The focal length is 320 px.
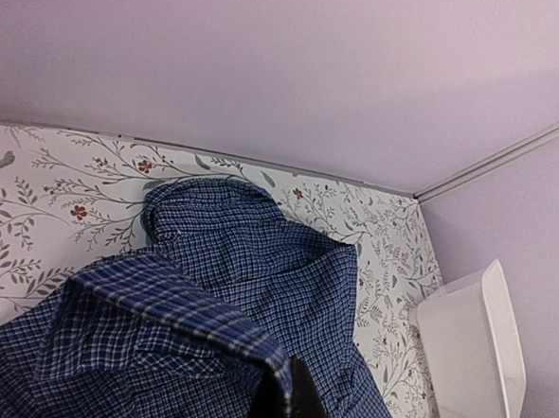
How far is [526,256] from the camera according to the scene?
65.5 centimetres

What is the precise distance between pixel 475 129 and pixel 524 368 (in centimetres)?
59.3

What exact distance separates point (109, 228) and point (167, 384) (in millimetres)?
155

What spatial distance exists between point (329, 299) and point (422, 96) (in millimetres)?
296

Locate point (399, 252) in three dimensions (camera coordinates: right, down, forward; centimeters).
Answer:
(25.4, 9.1, 64.9)

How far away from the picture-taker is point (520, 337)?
636mm

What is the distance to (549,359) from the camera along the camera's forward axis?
0.562 m

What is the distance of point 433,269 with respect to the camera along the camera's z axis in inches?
29.46

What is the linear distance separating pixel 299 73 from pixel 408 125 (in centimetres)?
23.8

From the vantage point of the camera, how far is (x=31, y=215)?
0.751 feet

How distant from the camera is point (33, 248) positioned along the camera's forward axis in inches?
8.72

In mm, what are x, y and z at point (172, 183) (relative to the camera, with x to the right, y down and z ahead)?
(-113, -27, 329)

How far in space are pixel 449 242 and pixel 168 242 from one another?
795 mm

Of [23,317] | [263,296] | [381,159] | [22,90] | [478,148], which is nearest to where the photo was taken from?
[23,317]

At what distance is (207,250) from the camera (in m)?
0.329

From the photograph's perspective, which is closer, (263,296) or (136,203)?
(136,203)

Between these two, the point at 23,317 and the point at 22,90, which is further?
the point at 22,90

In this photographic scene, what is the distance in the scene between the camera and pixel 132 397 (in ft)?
0.719

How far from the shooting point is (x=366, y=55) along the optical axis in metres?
0.302

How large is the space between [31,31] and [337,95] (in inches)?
12.67

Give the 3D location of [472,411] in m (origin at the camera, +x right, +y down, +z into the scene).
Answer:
(0.362, 0.384, 0.450)

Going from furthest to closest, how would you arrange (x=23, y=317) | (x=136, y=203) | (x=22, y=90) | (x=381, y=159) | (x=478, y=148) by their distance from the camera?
(x=478, y=148) > (x=381, y=159) > (x=136, y=203) > (x=22, y=90) > (x=23, y=317)

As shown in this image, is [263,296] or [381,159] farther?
[381,159]
